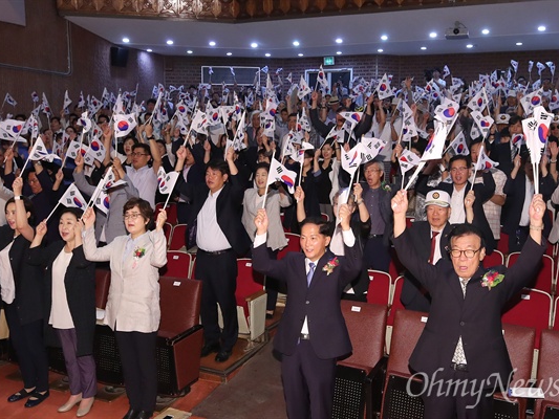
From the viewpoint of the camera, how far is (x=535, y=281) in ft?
17.0

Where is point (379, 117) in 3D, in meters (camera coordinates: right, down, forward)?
(1.72, -1.58, 9.91)

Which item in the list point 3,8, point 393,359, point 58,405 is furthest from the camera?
point 3,8

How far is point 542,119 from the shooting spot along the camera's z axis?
3.39 m

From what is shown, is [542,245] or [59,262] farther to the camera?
[59,262]

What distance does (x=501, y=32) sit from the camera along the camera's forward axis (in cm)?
1318

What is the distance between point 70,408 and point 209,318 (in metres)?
1.31

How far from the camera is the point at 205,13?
41.5 feet

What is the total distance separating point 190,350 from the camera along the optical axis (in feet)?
14.8

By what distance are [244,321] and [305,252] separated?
2016 millimetres

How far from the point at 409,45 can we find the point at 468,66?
2851 mm

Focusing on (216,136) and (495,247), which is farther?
(216,136)

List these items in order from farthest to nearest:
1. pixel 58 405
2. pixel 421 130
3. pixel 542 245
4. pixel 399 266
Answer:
1. pixel 421 130
2. pixel 399 266
3. pixel 58 405
4. pixel 542 245

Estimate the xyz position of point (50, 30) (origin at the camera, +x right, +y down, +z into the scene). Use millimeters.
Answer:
(-5244, -4101, 13036)

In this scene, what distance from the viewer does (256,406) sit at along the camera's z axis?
4345 millimetres

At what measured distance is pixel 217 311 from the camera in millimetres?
5097

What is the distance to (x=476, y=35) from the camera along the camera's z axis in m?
13.4

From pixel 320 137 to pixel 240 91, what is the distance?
653 cm

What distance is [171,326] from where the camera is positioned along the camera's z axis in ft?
15.3

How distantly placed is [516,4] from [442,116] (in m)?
7.06

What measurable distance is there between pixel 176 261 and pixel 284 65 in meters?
14.1

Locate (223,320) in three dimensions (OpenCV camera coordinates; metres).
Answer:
(-0.49, 0.97, 4.98)

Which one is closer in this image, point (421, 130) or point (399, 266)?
point (399, 266)
